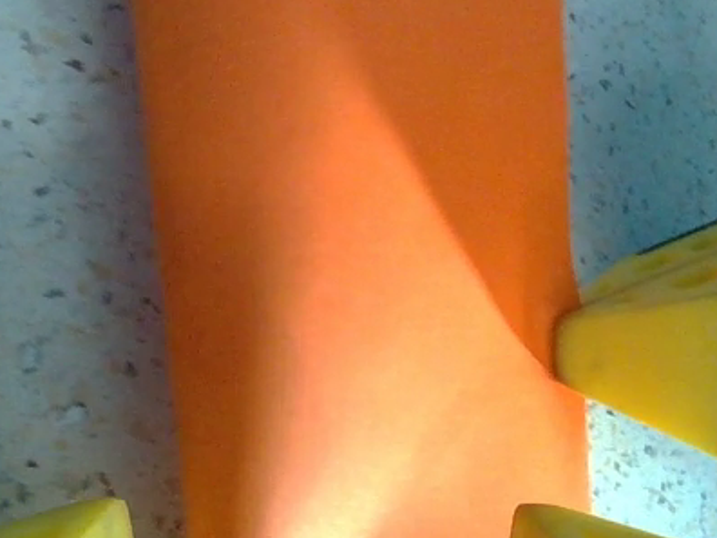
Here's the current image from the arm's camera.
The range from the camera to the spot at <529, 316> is 150 millimeters.
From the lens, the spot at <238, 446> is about 113 millimeters away.
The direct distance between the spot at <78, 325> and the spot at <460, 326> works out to 71 millimeters.
